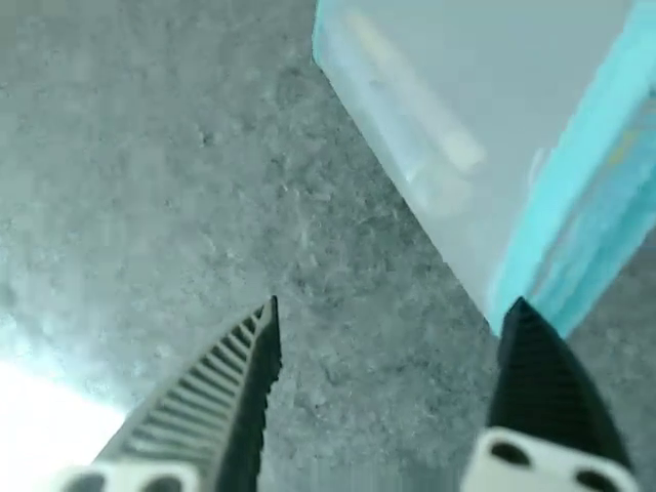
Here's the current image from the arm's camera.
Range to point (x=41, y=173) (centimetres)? Around 31.4 cm.
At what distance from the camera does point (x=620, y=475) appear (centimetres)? I'd estimate 6.8 cm.
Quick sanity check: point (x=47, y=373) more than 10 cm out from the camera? Yes
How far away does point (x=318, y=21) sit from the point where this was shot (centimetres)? It's 29.4 cm away.
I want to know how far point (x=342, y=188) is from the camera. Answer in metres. I'd estimate 0.264 m.
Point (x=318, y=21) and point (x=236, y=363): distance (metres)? ~0.256 m
